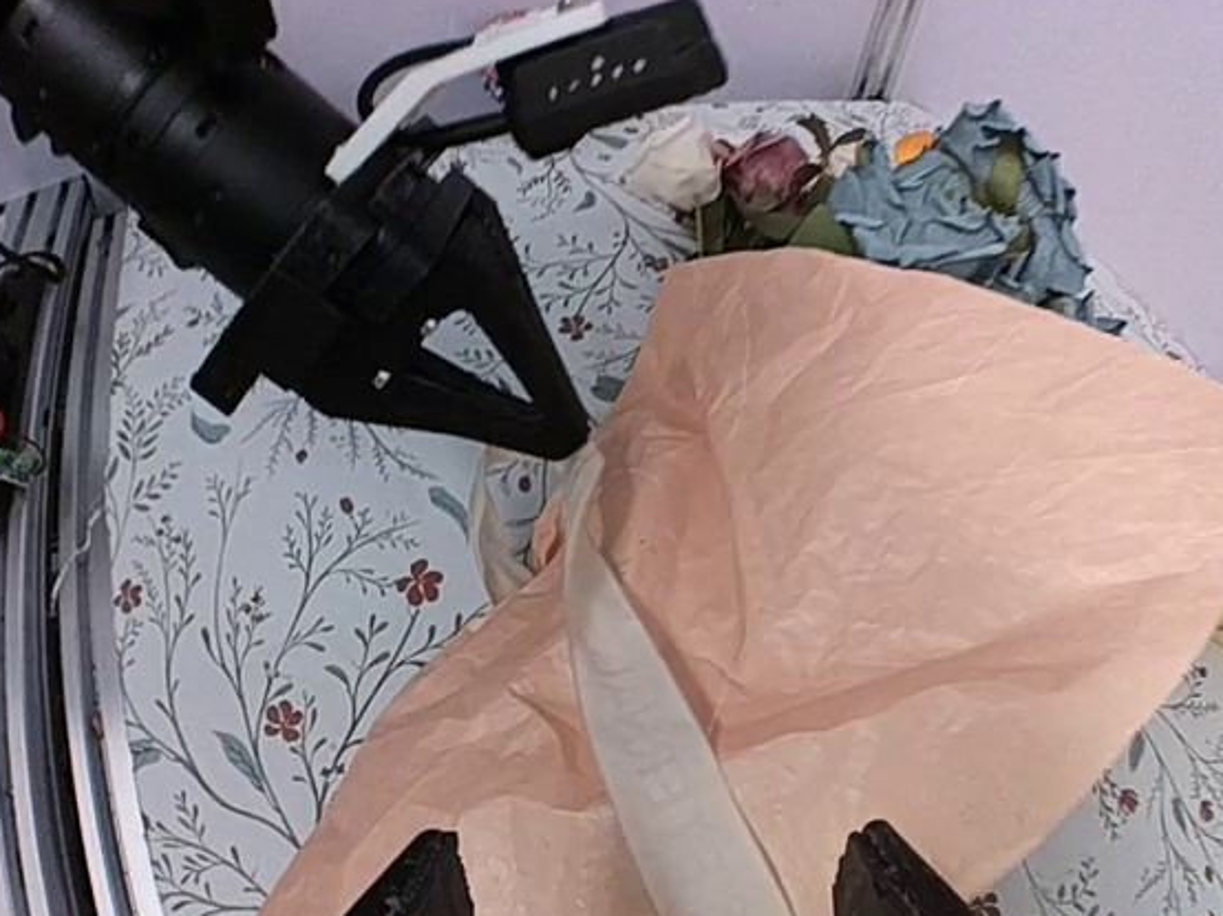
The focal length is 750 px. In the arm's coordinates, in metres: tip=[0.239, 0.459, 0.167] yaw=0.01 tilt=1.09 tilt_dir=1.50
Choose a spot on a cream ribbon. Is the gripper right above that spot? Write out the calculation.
Cream ribbon: at (663, 773)
Spot straight below the gripper: (615, 897)
Error right in the picture ≈ 0.009 m
Error up in the picture ≈ 0.026 m
Picture right, in the arm's axes = (cos(yaw), sin(yaw)) = (cos(0.01), sin(0.01)) = (1.000, 0.010)
Picture up, in the arm's axes = (-sin(yaw), cos(yaw)) = (-0.010, 1.000)
Move = error right × picture right + error up × picture up = 0.009 × (1.000, 0.010) + 0.026 × (-0.010, 1.000) = (0.009, 0.026) m
New position = tip + move = (0.239, 0.459) + (0.009, 0.026) = (0.248, 0.485) m
Distance to move = √(0.009² + 0.026²) = 0.028 m
Lined up (within 0.02 m)? 0.028 ≥ 0.02, so no
